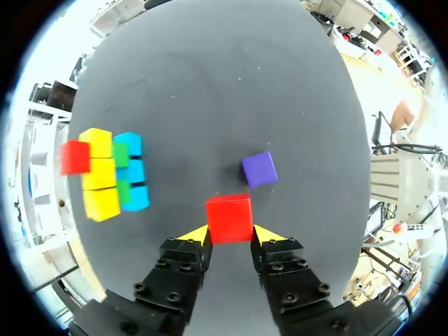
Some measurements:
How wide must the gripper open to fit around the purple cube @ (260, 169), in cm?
Edge to edge, the purple cube @ (260, 169) spans 3.1 centimetres.

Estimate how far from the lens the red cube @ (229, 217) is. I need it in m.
Looking through the camera, the red cube @ (229, 217) is about 0.092 metres away.

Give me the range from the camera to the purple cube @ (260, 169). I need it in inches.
The distance from the camera to the purple cube @ (260, 169) is 5.5 inches.

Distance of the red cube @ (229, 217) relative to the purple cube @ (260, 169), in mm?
Straight-line distance, the purple cube @ (260, 169) to the red cube @ (229, 217): 64 millimetres.

